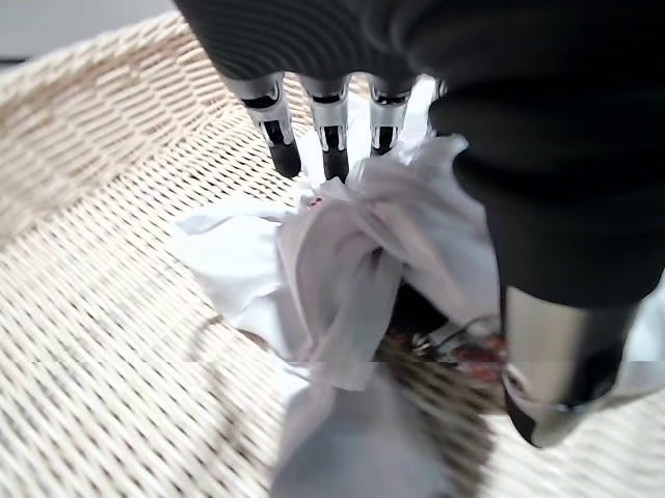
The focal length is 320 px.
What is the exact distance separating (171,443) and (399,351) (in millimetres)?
112

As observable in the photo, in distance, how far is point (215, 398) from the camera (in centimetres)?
15.3

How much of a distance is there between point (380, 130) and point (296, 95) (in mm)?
145

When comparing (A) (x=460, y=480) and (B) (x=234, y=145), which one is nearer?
(A) (x=460, y=480)

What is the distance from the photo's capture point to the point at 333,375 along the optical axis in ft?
0.480

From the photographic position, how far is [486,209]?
0.062 metres

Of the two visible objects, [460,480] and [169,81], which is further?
[169,81]

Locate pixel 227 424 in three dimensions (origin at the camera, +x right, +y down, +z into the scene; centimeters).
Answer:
(-5.1, 7.1, 14.7)

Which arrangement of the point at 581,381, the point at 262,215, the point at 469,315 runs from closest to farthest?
the point at 581,381 < the point at 469,315 < the point at 262,215

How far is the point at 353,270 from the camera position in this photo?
143mm

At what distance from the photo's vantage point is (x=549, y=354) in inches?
2.84

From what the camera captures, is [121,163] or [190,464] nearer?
[190,464]

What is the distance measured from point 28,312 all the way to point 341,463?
18.1cm

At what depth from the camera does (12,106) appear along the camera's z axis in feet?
0.546

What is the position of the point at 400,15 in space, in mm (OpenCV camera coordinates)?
(10, -40, 51)

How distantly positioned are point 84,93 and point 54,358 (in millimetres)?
149

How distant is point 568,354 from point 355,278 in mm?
85

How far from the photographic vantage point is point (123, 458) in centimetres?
13.8

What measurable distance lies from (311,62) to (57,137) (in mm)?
197

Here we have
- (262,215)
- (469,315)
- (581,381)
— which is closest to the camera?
(581,381)

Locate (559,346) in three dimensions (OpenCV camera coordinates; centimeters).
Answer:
(4.7, 1.7, 6.9)

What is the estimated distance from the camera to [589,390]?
0.247ft

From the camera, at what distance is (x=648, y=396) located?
0.149 metres
